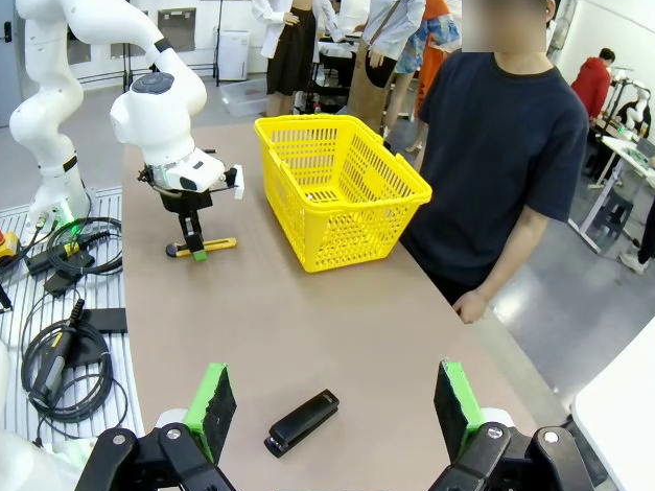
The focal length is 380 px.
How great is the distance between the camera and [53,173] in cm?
80.3

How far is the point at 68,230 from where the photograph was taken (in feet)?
2.882

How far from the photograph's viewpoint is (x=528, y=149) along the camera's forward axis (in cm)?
68.5

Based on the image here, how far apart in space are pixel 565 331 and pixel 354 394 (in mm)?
2058

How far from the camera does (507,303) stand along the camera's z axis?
82.87 inches

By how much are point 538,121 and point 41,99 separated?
3.591 ft

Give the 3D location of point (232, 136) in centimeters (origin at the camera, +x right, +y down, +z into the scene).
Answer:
(-29.6, -34.0, 112.8)

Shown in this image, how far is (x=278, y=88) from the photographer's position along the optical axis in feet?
7.623

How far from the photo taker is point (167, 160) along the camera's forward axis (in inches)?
21.74

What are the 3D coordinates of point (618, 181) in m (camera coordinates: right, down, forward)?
(2.632, -0.601, 2.690)

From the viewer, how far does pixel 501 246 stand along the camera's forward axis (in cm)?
86.6

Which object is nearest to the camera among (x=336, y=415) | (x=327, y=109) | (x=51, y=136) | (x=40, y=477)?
(x=40, y=477)

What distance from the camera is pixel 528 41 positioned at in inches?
22.59

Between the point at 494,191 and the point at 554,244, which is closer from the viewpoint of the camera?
the point at 494,191

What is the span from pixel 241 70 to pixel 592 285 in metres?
3.963

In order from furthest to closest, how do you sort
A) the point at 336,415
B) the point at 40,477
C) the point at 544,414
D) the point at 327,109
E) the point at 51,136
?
the point at 327,109, the point at 544,414, the point at 51,136, the point at 336,415, the point at 40,477

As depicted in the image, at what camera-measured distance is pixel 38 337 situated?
0.633 metres

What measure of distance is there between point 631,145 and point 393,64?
242.6cm

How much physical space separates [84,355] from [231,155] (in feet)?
2.167

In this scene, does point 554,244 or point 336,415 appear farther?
point 554,244

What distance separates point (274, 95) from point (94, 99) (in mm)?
2250

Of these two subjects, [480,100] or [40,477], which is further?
[480,100]

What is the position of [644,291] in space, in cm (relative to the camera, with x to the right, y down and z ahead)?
(272.5, 38.0, 244.2)
